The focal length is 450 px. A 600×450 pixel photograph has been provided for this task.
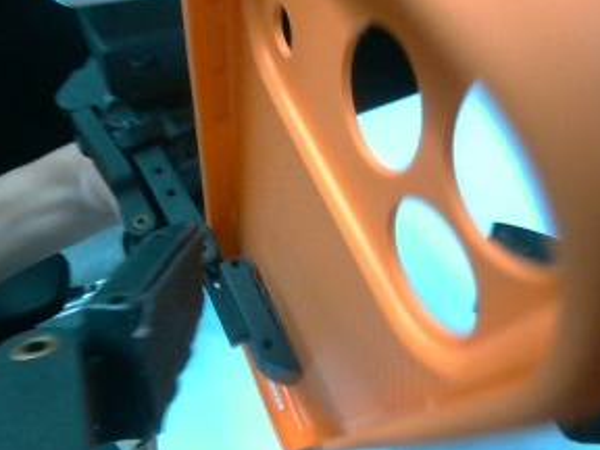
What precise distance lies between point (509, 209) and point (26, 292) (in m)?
0.42

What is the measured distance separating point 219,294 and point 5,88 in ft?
2.53

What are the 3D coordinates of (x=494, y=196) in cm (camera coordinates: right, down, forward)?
(16.9, -2.4, 39.3)

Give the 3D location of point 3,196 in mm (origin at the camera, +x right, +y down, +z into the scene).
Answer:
(-203, -19, 306)

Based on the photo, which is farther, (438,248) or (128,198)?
(438,248)

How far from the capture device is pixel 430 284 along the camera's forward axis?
1.116 ft

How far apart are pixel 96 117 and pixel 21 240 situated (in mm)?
200

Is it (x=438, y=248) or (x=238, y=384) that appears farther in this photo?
(x=438, y=248)

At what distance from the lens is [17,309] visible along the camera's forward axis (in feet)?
1.25

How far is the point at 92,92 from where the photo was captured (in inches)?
6.47

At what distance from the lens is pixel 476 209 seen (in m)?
0.39

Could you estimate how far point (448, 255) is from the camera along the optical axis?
356mm

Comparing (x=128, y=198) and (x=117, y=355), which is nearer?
(x=117, y=355)

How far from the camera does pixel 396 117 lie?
1.739 feet

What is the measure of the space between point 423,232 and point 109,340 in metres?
0.34

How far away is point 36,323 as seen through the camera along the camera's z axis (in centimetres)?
38.5

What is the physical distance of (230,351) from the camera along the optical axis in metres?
0.34
